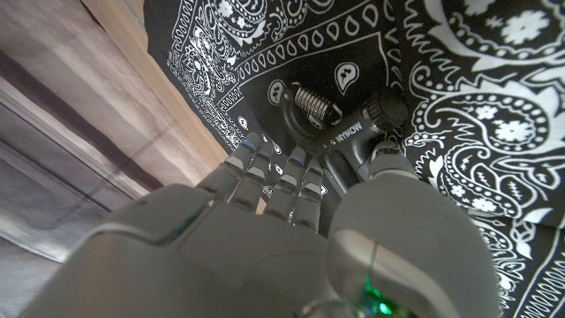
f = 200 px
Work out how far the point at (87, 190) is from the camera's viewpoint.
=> 46 centimeters
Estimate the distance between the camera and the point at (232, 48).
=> 15 centimeters
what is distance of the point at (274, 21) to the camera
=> 11 centimeters
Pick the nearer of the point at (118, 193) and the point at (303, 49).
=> the point at (303, 49)
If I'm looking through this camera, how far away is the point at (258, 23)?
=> 12 centimeters
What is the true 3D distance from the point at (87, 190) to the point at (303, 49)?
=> 60 centimeters
